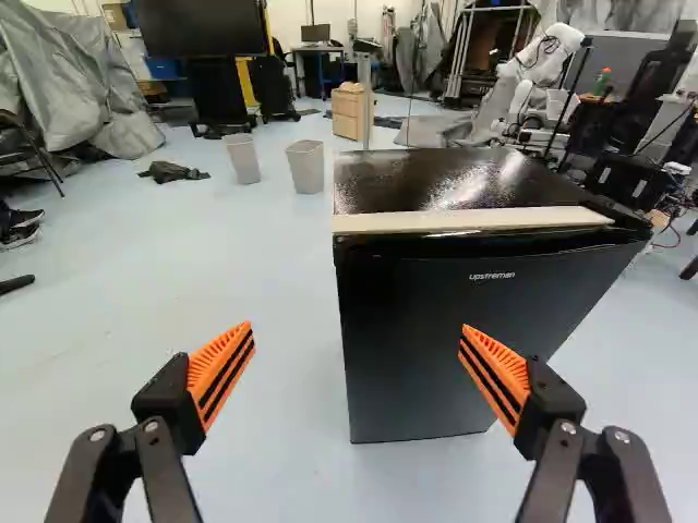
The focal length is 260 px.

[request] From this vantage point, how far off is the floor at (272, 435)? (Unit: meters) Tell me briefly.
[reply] Looks like 0.85 m.
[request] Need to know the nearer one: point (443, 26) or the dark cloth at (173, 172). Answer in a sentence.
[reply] That would be the dark cloth at (173, 172).
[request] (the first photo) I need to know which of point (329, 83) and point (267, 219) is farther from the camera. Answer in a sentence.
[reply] Point (329, 83) is deeper.
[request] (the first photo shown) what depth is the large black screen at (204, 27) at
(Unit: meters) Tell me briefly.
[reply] Roughly 2.81 m.
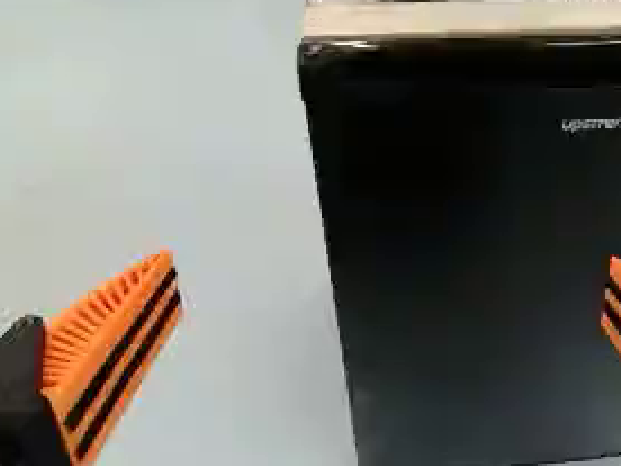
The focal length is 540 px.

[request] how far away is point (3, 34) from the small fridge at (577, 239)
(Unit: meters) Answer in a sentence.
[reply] I get 2.30 m.
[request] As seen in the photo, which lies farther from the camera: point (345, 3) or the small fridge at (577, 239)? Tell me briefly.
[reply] The small fridge at (577, 239), by depth.
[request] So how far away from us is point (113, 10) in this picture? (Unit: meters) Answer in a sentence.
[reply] Its depth is about 2.20 m.
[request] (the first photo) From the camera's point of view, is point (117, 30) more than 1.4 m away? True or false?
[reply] true
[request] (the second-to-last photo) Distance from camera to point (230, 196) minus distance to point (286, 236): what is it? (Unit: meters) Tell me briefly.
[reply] 0.49 m behind.
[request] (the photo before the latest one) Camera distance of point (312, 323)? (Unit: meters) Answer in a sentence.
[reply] That's 1.20 m.
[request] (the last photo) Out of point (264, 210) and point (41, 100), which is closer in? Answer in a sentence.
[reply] It's point (264, 210).
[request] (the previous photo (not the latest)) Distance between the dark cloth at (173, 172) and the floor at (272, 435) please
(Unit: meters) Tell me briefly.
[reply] Roughly 2.74 m in a straight line.
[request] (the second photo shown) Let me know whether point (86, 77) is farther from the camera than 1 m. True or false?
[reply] true
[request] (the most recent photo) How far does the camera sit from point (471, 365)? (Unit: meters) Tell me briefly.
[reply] Looks like 0.68 m.
